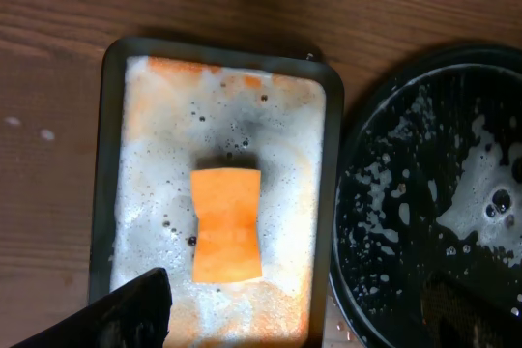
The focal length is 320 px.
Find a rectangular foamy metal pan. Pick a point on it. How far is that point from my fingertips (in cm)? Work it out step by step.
Where the fingertips would meet: at (293, 285), depth ≈ 9.5 cm
Rectangular foamy metal pan: at (199, 112), depth ≈ 27.1 cm
Forward = object depth - fingertip depth = 27.1 - 9.5 = 17.6 cm
Right of the fingertips ≈ -8.3 cm
Down from the fingertips ≈ -8.7 cm
Straight-line distance = sqrt(forward^2 + right^2 + down^2) = sqrt(17.6^2 + (-8.3)^2 + (-8.7)^2) = 21.3 cm
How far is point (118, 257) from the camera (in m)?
0.261
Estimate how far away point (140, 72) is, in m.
0.258
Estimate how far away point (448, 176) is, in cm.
31.4
